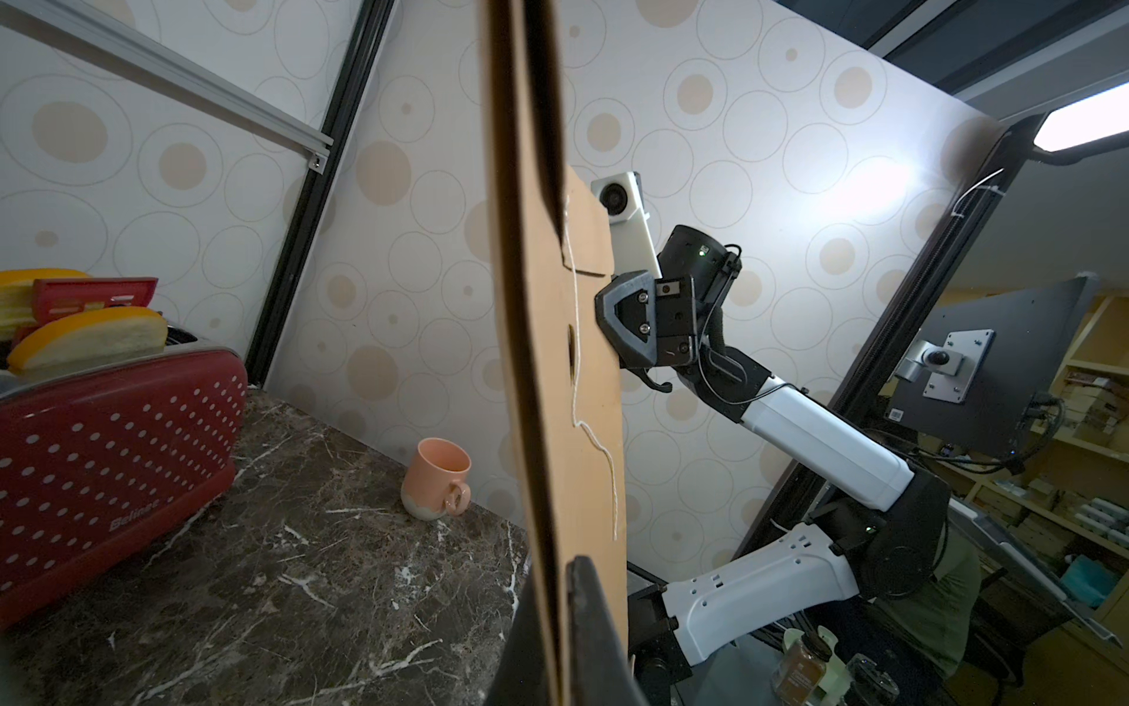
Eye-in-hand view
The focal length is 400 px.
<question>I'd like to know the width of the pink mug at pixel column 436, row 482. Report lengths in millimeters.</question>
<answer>approximately 96 mm</answer>
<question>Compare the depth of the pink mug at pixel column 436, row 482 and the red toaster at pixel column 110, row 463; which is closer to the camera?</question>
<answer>the red toaster</answer>
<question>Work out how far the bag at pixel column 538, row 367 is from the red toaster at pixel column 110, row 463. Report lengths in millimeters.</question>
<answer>approximately 454 mm</answer>
